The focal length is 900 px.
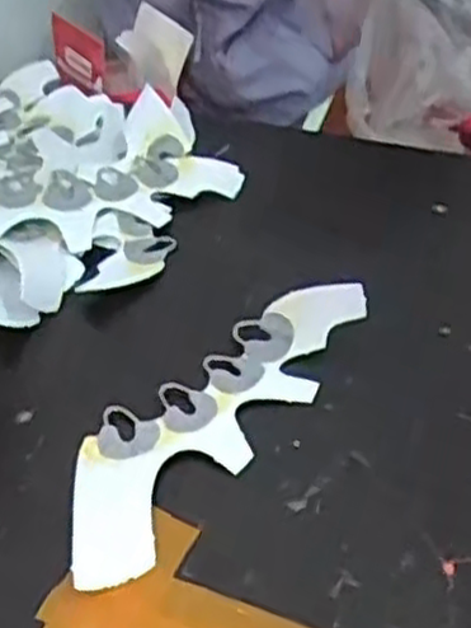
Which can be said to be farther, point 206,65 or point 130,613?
point 206,65

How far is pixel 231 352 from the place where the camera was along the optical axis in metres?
0.549

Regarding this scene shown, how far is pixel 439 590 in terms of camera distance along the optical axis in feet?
1.378

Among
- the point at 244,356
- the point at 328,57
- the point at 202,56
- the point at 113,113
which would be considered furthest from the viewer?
the point at 328,57

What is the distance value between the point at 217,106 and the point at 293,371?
0.512 m

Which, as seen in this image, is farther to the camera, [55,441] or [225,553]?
[55,441]

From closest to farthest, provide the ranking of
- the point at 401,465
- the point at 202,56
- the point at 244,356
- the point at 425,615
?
the point at 425,615
the point at 401,465
the point at 244,356
the point at 202,56

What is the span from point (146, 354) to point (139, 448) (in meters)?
0.076

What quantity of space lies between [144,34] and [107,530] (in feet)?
1.816

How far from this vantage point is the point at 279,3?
3.270 feet

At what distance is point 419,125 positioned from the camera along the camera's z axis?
1005 millimetres

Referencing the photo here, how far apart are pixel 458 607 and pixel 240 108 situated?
66.8 cm

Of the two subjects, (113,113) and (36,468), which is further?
(113,113)

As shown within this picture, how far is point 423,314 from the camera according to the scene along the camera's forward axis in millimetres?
565

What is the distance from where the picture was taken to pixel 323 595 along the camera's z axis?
1.392ft

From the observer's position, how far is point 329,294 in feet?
1.767

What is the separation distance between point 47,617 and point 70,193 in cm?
33.3

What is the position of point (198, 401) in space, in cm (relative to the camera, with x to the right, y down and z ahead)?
(-2.1, 5.0, 52.0)

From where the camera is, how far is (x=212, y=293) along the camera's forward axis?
1.971 feet

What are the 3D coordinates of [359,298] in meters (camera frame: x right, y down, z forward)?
(0.074, -0.009, 0.534)

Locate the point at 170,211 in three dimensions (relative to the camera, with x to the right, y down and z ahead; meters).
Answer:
(-0.047, -0.075, 0.665)

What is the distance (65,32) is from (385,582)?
0.634 metres

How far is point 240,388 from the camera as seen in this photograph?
526mm
